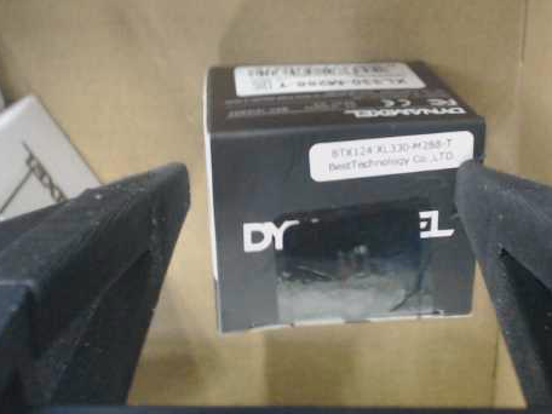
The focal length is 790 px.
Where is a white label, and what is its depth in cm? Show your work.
Pixel: (425, 153)
Endpoints: (310, 163), (472, 148)
Size in pixels = sqrt((472 - 310)^2 + (163 - 148)^2) = 163 px
Real size: about 3.4 cm
Depth = focal length * real size / size in pixels = 790 * 3.4 / 163 = 16.5 cm
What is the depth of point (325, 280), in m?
0.168
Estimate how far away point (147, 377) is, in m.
0.243
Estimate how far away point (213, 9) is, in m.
0.201
